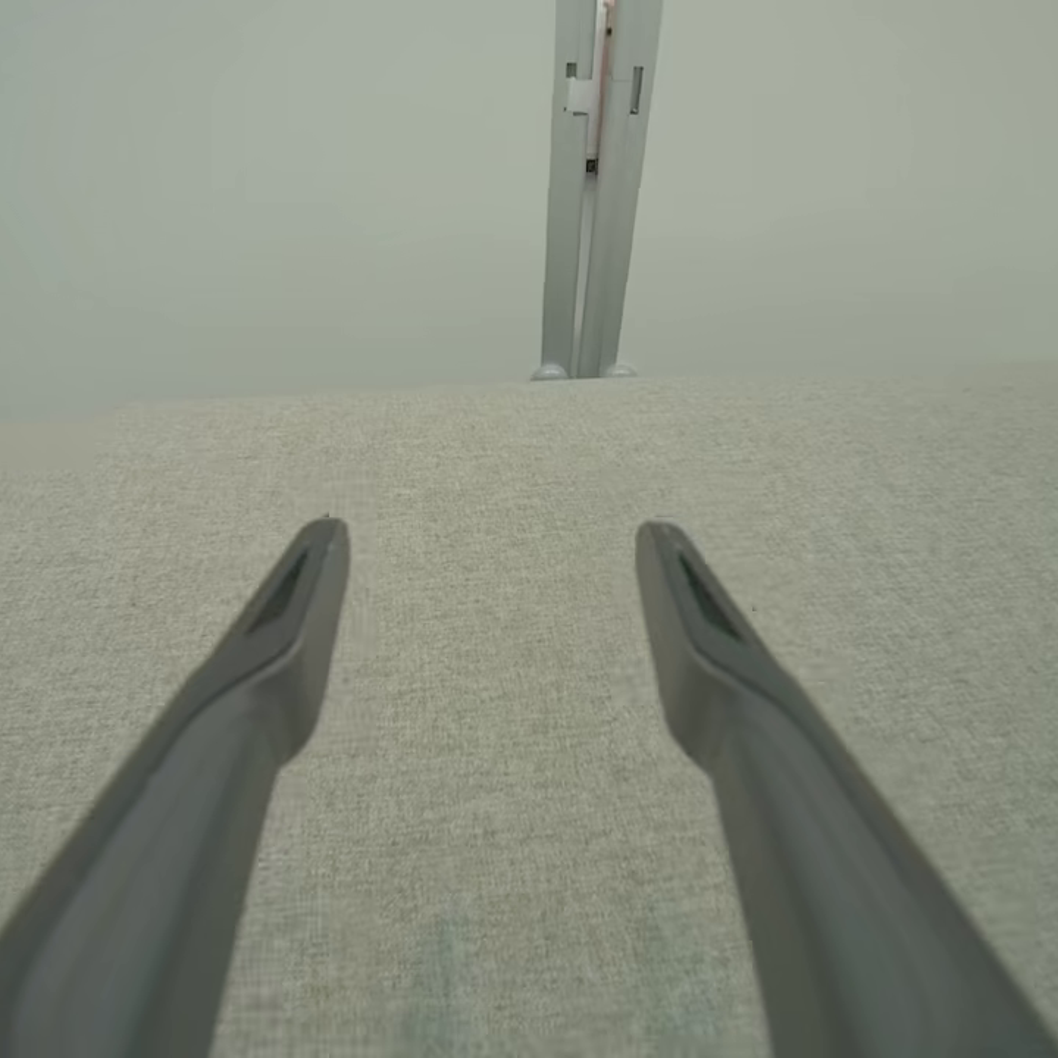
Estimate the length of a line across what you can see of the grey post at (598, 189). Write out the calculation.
True size: about 8.0 cm
Edges: (547, 187), (638, 192)
Apparent size = sqrt((638 - 547)^2 + (192 - 187)^2) = 91 px
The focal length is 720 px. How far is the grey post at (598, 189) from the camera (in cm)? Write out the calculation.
Distance from the camera = focal length * true size / apparent size = 720 * 8.0 / 91 = 63.3 cm
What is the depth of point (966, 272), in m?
0.695
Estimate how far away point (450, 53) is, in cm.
55.9
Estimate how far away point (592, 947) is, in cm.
15.8
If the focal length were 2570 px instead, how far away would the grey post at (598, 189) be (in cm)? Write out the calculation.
Distance from the camera = focal length * true size / apparent size = 2570 * 8.0 / 91 = 225.9 cm
